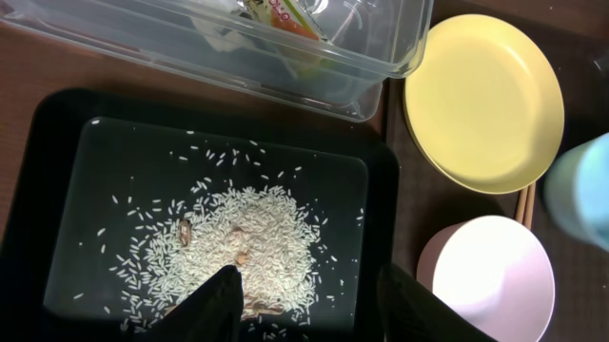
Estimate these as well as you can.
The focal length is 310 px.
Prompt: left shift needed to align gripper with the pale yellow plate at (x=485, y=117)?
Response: No.

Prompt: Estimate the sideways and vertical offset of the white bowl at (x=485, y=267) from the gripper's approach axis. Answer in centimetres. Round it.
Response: Right: 18 cm; down: 15 cm.

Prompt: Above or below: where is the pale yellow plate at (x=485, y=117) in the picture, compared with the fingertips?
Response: Above.

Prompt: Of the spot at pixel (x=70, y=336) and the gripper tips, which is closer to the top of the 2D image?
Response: The gripper tips.

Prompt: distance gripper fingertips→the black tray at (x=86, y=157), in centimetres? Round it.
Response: 23 cm.

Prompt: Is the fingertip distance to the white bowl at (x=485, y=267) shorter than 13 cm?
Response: No.

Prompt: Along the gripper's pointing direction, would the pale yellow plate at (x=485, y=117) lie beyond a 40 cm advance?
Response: No.

